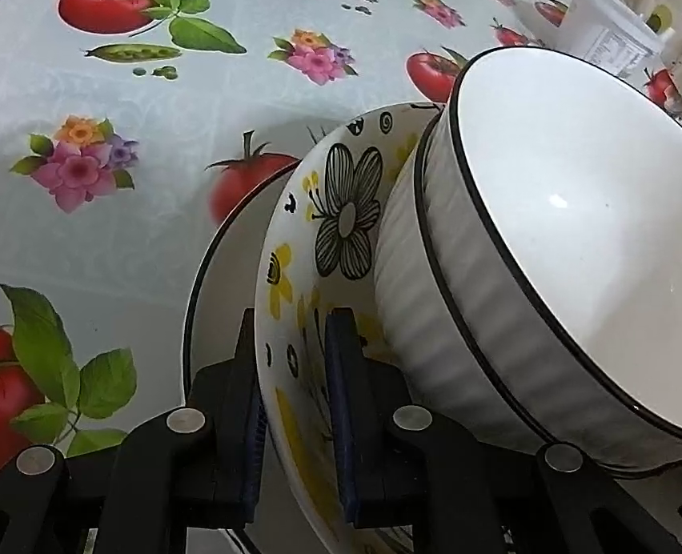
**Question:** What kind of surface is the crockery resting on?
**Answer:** It is resting on a pale covering, like a tablecloth, printed with vegetables, leaves and colourful flowers.

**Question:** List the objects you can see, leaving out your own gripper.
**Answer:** Floral dish, black-rimmed white bowls, black-rimmed white dish, whitish labelled container, patterned table covering.

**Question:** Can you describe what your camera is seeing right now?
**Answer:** My black gripper's two jaws are on either side of the rim of a white dish decorated with black and yellow flowers. To its right are white bowls with black rims, and behind it on the left is another white dish with a dark rim. They are on a pale surface printed with tomatoes and flowers, and part of a whitish container with a label shows at the top right.

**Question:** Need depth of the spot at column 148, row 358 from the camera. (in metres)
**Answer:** about 0.173m

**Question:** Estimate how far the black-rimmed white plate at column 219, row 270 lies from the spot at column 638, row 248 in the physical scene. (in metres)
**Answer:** about 0.141m

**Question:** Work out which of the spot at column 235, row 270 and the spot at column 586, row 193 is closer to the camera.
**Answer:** the spot at column 235, row 270

